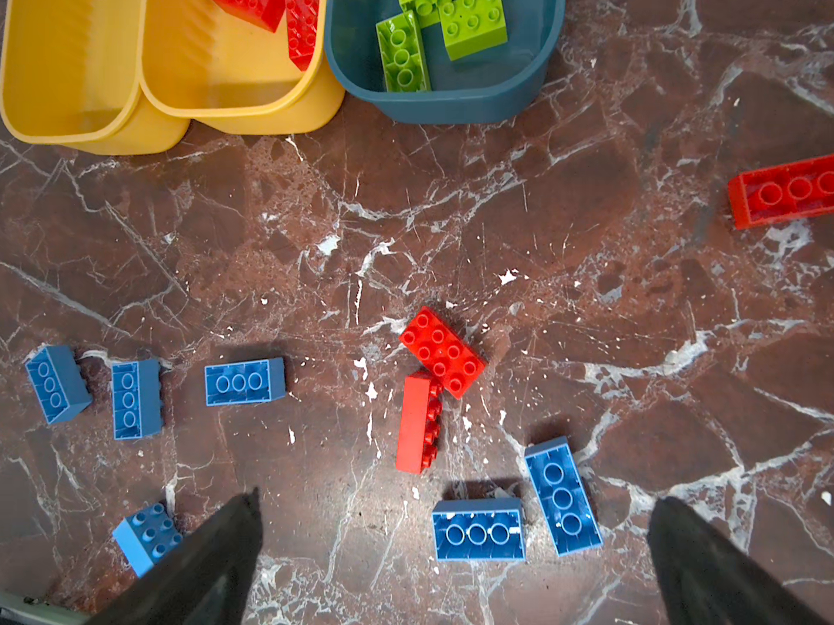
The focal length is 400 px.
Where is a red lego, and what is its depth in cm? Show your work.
Position in the image: (821, 186)
Opposite edges: (792, 164), (803, 218)
Apparent span = sqrt((803 - 792)^2 + (218 - 164)^2) = 55 px
Real span: about 3.4 cm
Depth = focal length * real span / apparent span = 400 * 3.4 / 55 = 24.7 cm
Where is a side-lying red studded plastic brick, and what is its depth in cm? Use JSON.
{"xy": [419, 432], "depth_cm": 28.5}
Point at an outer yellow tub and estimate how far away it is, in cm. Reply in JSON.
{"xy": [223, 75], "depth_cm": 37.3}
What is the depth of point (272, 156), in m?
0.364
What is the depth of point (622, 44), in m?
0.297
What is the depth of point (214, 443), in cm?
36.2
